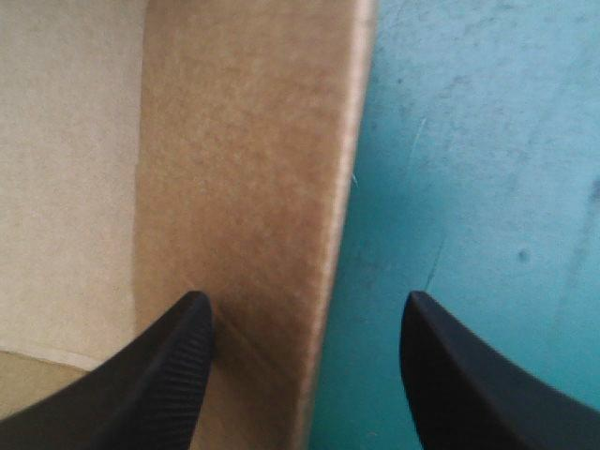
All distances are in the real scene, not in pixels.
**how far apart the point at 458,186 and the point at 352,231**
4.7 centimeters

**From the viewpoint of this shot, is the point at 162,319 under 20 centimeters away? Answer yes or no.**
Yes

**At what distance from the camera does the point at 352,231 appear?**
20.0 centimeters

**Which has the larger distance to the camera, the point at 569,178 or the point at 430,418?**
The point at 569,178

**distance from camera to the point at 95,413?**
6.8 centimeters

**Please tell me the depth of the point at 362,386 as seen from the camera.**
21.1 centimeters

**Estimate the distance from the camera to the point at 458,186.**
18.9 centimeters

